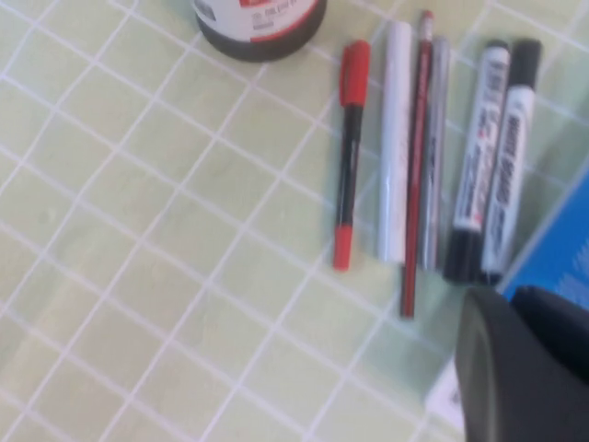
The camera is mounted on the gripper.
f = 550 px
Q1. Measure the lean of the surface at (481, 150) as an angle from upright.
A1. 55°

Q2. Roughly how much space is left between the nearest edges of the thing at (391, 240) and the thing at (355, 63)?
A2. 1.0 cm

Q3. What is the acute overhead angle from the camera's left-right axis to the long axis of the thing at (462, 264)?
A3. 79°

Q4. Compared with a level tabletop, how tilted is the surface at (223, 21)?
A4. 88°

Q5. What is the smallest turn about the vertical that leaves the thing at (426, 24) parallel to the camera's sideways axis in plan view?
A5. 85°

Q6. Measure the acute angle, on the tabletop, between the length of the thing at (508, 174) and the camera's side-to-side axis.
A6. 79°

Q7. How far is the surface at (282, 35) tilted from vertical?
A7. 1°

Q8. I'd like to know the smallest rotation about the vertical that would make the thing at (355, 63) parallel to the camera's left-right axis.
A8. 84°

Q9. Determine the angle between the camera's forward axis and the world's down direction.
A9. 11°

